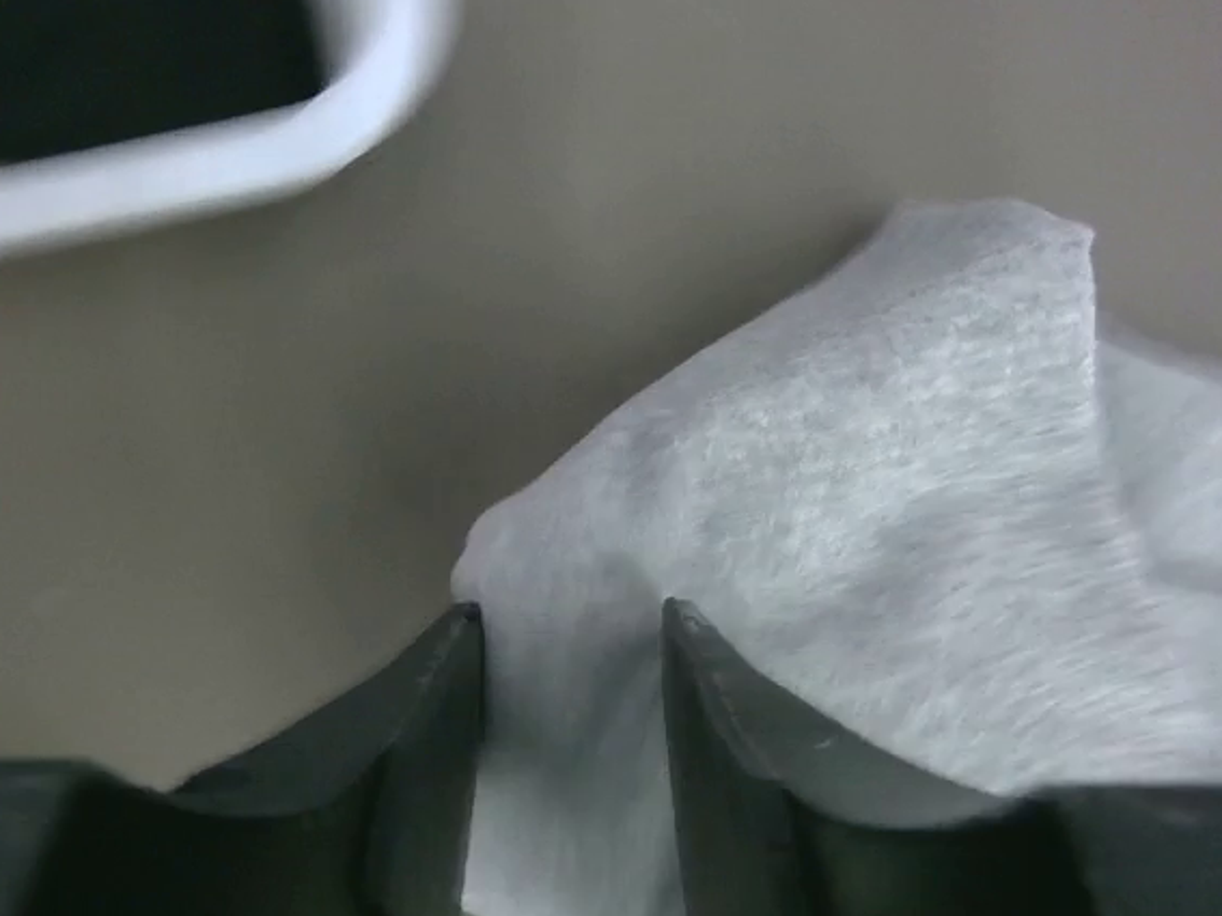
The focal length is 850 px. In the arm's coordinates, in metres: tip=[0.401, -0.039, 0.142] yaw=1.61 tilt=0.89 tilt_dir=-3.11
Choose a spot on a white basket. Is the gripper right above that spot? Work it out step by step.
White basket: at (389, 39)
Where the gripper would land: (570, 622)
Offset right in the image ≈ -0.034 m
Offset up in the image ≈ 0.110 m
Image right, in the arm's axes = (cos(yaw), sin(yaw)) = (cos(1.61), sin(1.61)) = (-0.039, 0.999)
Image up, in the arm's axes = (-sin(yaw), cos(yaw)) = (-0.999, -0.039)
Move = offset right × image right + offset up × image up = -0.034 × (-0.039, 0.999) + 0.110 × (-0.999, -0.039) = (-0.109, -0.038) m
Goal = tip + move = (0.401, -0.039) + (-0.109, -0.038) = (0.292, -0.077) m
Length of the move = √((-0.109)² + (-0.038)²) = 0.115 m
Lined up (within 0.02 m)? 0.115 ≥ 0.02, so no
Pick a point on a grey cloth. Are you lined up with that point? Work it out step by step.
Grey cloth: at (957, 533)
Where the gripper would land: (570, 622)
Offset right in the image ≈ 0.095 m
Offset up in the image ≈ 0.014 m
Image right, in the arm's axes = (cos(yaw), sin(yaw)) = (cos(1.61), sin(1.61)) = (-0.039, 0.999)
Image up, in the arm's axes = (-sin(yaw), cos(yaw)) = (-0.999, -0.039)
Move = offset right × image right + offset up × image up = 0.095 × (-0.039, 0.999) + 0.014 × (-0.999, -0.039) = (-0.018, 0.094) m
Goal = tip + move = (0.401, -0.039) + (-0.018, 0.094) = (0.383, 0.055) m
Length of the move = √((-0.018)² + 0.094²) = 0.096 m
Lined up (within 0.02 m)? 0.096 ≥ 0.02, so no
